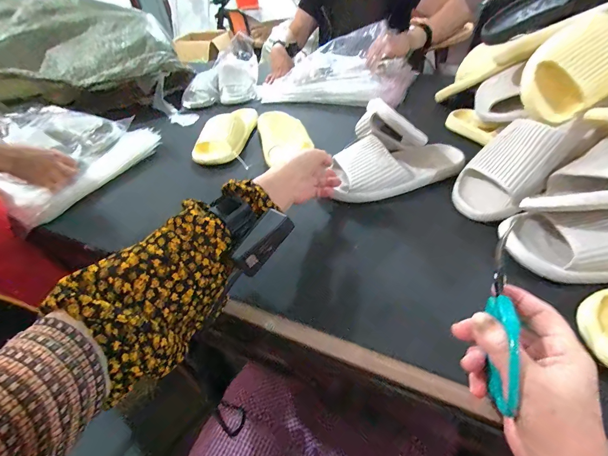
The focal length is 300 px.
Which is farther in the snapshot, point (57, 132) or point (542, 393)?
point (57, 132)

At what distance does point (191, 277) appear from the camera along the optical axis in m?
0.284

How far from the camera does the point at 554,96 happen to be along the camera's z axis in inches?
15.57

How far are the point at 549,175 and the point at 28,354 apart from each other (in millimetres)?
564

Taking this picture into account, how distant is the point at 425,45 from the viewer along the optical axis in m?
0.900

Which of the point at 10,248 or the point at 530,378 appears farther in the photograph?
the point at 10,248

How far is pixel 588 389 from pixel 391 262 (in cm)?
26.4

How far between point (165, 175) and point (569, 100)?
2.353 feet

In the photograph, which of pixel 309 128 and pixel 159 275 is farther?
pixel 309 128

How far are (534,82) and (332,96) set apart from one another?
53.9cm

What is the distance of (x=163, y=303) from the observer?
0.273 meters

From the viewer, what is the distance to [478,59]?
623 millimetres

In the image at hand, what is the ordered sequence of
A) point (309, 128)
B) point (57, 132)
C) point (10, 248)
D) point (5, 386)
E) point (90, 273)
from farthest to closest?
1. point (309, 128)
2. point (57, 132)
3. point (10, 248)
4. point (90, 273)
5. point (5, 386)

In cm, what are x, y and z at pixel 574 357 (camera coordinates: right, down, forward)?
(19.1, 9.1, 21.4)

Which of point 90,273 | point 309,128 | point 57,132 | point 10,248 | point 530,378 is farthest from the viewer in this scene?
point 309,128

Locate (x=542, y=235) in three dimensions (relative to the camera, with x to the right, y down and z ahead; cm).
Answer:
(31.1, 1.0, 39.6)

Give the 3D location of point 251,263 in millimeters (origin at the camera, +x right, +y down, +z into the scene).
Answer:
(-52, 35, 302)

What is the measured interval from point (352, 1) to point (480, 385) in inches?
49.97

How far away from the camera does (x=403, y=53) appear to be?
89.9 cm

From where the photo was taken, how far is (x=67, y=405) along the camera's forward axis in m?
0.204

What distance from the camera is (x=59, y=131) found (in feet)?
2.266

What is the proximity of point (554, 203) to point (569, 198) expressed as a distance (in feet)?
0.048

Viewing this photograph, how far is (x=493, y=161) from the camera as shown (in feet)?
1.471
